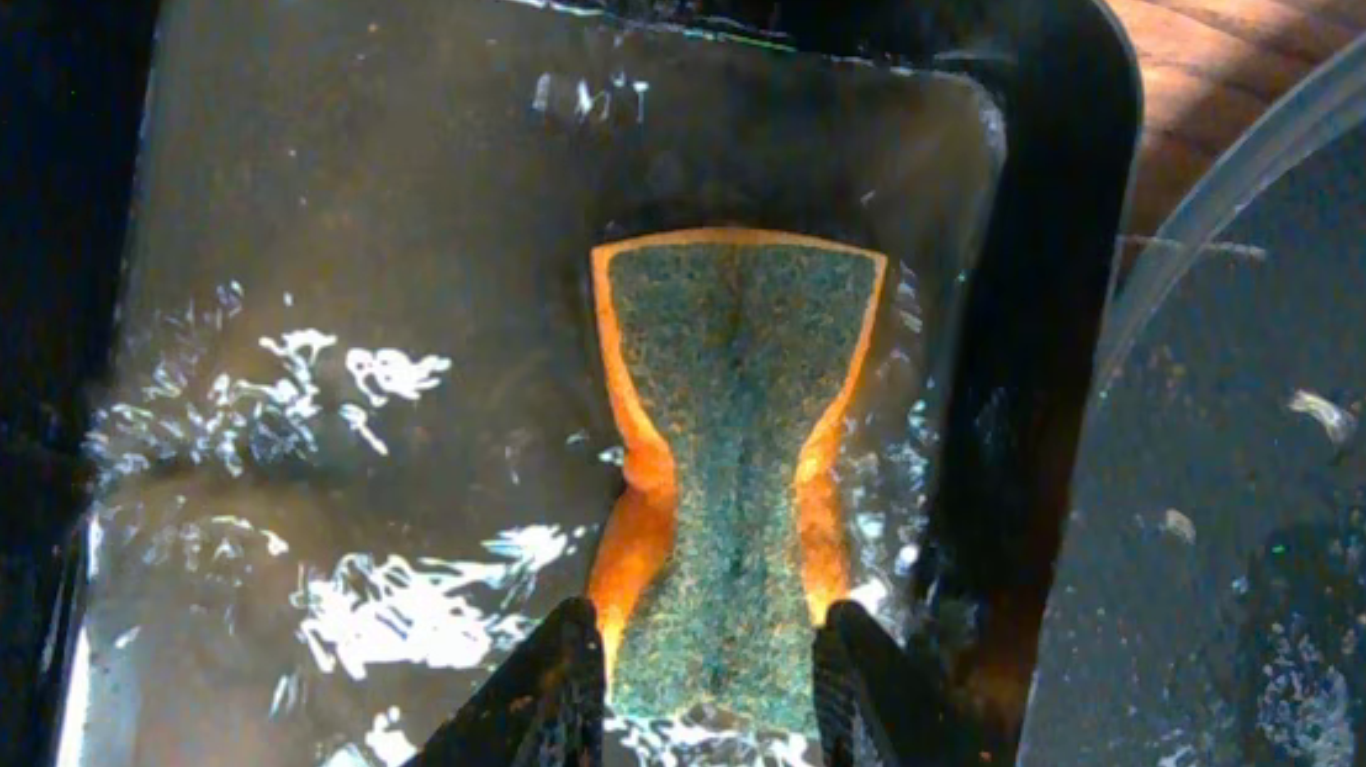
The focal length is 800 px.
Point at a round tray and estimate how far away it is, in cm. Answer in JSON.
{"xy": [1308, 469], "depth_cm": 17.4}
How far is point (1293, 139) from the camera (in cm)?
15.7
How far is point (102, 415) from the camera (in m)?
0.157
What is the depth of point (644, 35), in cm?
15.9
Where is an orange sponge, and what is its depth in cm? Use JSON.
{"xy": [740, 435], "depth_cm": 13.5}
